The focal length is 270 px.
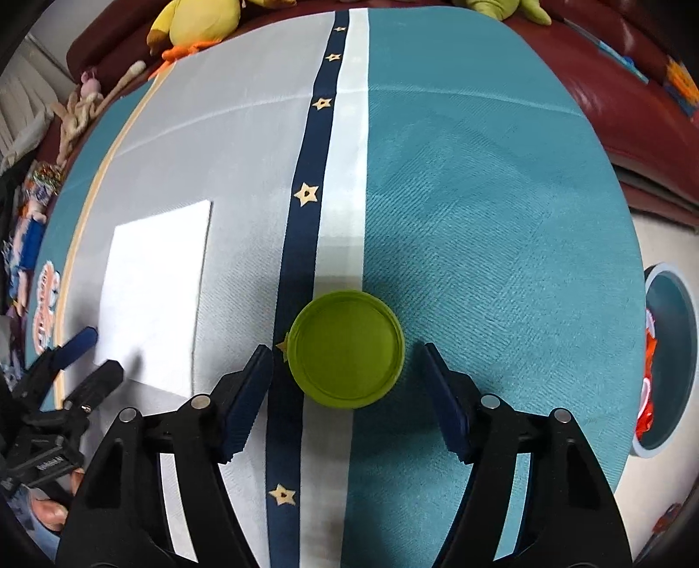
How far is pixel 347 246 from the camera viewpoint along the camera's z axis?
14.5 centimetres

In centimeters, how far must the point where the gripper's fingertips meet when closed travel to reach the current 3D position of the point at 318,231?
7.0

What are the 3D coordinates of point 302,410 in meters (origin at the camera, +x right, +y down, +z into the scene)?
(-0.022, 0.066, 0.126)

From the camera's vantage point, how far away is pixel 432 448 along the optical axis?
0.11 meters

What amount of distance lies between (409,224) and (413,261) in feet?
0.07

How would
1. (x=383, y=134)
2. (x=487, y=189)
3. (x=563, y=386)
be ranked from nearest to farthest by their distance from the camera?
(x=563, y=386), (x=487, y=189), (x=383, y=134)

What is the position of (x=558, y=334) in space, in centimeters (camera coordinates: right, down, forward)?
(11.6, 2.9, 11.0)

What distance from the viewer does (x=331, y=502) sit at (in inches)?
4.31

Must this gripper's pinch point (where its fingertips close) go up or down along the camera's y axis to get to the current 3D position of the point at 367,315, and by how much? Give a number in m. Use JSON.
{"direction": "up", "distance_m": 0.021}

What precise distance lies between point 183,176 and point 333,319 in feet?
0.59

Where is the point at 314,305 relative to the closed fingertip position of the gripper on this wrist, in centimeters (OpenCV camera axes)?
(-1.6, -2.5, 0.2)

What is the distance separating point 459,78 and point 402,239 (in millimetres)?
167

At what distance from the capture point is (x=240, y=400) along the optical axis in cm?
8.1

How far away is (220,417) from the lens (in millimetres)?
70

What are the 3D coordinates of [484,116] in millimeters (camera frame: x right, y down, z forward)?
(102, -122, 151)

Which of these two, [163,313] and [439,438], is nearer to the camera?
[439,438]

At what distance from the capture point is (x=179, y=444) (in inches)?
2.12

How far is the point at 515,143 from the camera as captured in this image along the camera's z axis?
0.462ft

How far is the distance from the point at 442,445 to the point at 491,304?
0.08 m

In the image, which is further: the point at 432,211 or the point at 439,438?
the point at 432,211

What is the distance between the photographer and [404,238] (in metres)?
0.14

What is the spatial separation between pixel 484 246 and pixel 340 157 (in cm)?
10.4

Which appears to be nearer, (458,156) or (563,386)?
(563,386)

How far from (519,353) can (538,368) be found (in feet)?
0.05

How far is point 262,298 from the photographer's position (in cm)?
14.6

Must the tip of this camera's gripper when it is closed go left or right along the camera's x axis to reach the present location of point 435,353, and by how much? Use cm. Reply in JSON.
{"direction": "right", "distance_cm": 3.7}

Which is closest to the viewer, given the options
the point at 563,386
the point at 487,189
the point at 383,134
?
the point at 563,386
